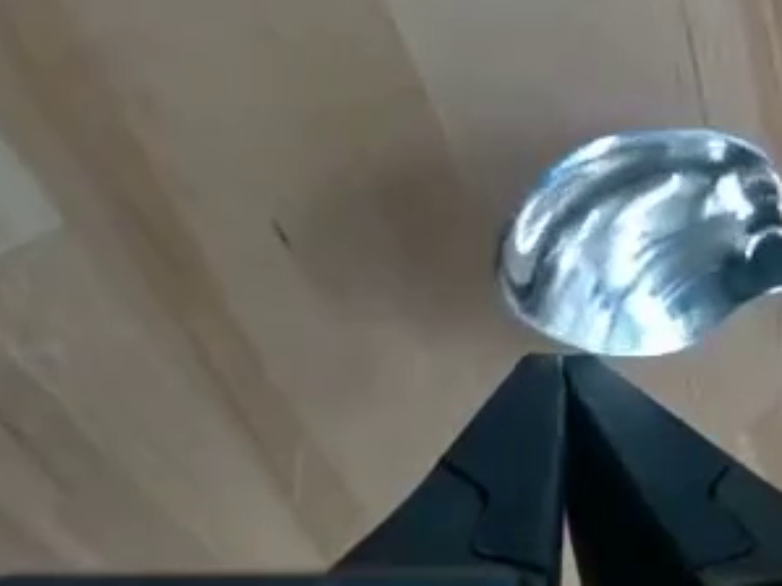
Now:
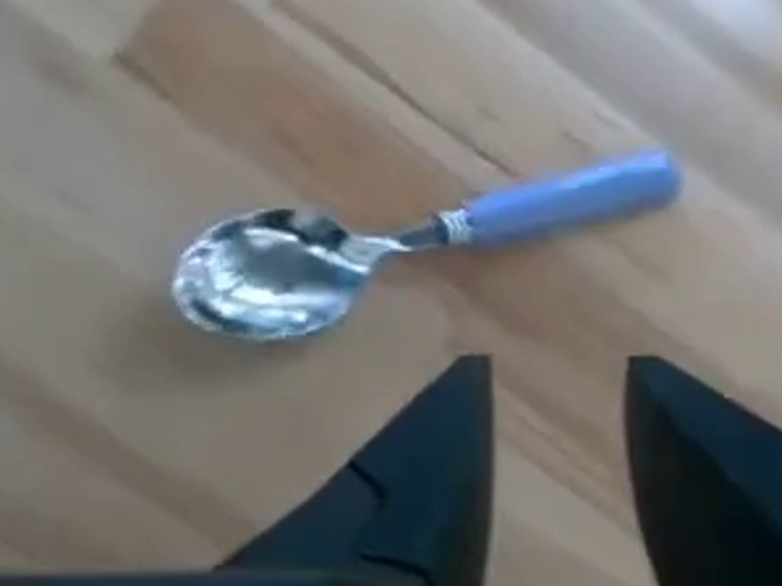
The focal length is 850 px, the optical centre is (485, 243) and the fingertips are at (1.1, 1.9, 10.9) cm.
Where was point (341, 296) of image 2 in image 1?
[705, 322]
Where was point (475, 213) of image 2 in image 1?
out of view
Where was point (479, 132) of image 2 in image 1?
out of view
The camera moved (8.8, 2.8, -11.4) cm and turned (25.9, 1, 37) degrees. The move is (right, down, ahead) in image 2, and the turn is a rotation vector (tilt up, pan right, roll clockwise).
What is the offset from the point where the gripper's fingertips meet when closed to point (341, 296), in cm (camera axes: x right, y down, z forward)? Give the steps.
In image 1: (705, 322)
Lens distortion: small
With the camera's turn undone = (705, 322) rotated by (-25.9, -1, -37) degrees = (846, 551)
Shift in x = 846 - 341 = 505 px
Pixels from centre = 846 - 485 = 361 px
Depth = (focal length * move right - pixels from centre * move ahead) / shift = (850 * 8.8 - 361 * (-11.4)) / 505 = (7480 - (-4115.4)) / 505 = 11595.4 / 505 = 23.0 cm
Right of the camera = (x - centre x) * depth / focal length = (341 - 485) * 23.0 / 850 = -3.9 cm
Down from the camera = (y - centre y) * depth / focal length = (296 - 243) * 23.0 / 850 = 1.4 cm
Offset = (right, down, depth) - fingertips = (-3.9, 1.4, 23.0) - (1.1, 1.9, 10.9) = (-5.0, -0.5, 12.1) cm
If I closed now, would that point be between the fingertips? no
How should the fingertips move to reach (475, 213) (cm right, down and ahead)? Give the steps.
In image 1: out of view, so can't triangulate
Estimated depth ≈ 25.2 cm
Right of the camera = (x - centre x) * depth / focal length = (475 - 485) * 25.2 / 850 = -0.3 cm
Down from the camera = (y - centre y) * depth / focal length = (213 - 243) * 25.2 / 850 = -0.9 cm
Offset = (right, down, depth) - fingertips = (-0.3, -0.9, 25.2) - (1.1, 1.9, 10.9) = (-1.4, -2.8, 14.3) cm
If I closed now, would that point be between the fingertips? no
